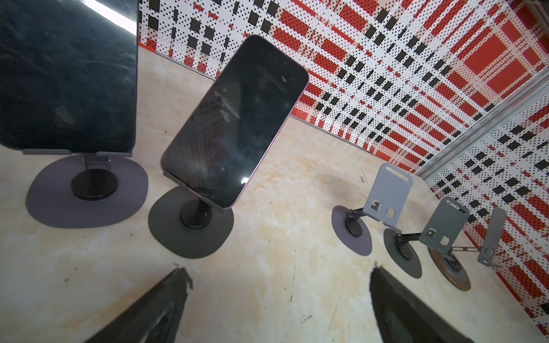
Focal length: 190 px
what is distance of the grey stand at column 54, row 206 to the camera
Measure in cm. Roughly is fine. 16 cm
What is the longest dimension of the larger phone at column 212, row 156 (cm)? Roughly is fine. 14 cm
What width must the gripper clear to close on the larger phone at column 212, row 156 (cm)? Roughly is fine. 7 cm
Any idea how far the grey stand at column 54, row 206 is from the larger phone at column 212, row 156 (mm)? 139 mm
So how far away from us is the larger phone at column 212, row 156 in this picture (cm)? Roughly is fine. 17 cm
